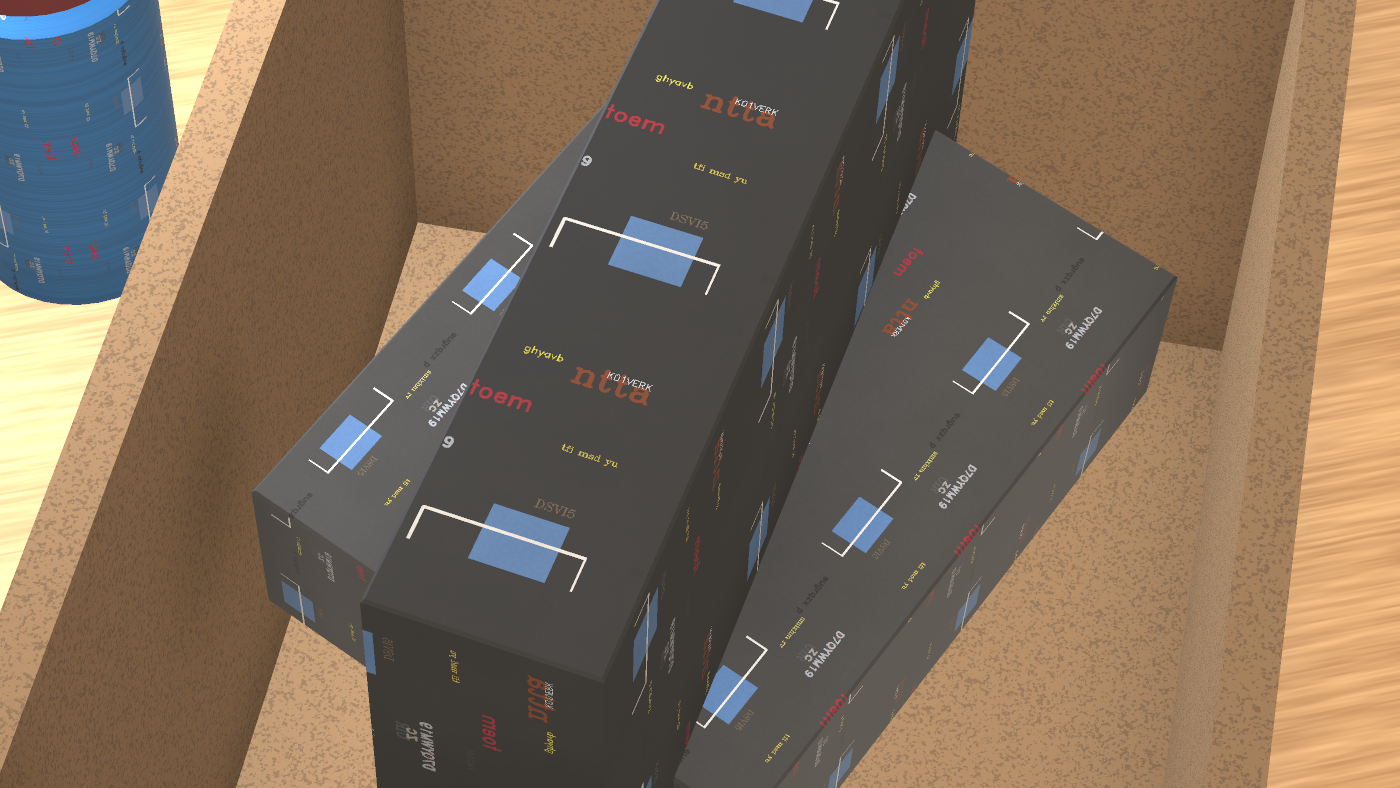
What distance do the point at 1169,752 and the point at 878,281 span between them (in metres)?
0.191

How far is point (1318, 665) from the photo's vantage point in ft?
3.689

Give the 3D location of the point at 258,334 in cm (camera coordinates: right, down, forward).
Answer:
(-12.4, -1.7, 102.0)

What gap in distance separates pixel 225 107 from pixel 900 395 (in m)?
0.196

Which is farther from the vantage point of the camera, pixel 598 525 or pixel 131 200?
pixel 131 200

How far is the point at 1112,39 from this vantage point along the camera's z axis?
109.5 cm

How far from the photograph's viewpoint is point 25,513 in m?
1.152

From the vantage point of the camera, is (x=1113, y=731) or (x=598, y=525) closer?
(x=598, y=525)

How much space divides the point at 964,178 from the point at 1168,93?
0.408 ft

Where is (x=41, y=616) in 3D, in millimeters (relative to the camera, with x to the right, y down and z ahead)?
(-156, 53, 861)

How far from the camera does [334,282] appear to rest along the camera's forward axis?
1109mm

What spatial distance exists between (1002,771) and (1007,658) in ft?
0.135

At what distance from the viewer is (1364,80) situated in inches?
50.33

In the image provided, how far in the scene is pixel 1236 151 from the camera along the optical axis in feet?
3.683

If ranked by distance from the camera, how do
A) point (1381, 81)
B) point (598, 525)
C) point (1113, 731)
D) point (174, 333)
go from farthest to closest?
point (1381, 81) > point (1113, 731) > point (174, 333) > point (598, 525)

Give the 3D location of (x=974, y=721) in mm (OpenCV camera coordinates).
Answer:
(84, 100, 1106)

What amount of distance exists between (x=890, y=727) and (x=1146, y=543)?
109 millimetres

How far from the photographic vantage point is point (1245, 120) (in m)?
1.111

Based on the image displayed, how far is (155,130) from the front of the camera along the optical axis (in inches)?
45.68

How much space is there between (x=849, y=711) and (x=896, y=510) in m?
0.055

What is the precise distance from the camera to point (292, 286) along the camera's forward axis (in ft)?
3.454

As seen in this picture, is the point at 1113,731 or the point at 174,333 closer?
the point at 174,333

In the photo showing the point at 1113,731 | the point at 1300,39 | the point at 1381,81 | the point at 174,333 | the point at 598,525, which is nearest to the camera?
the point at 598,525
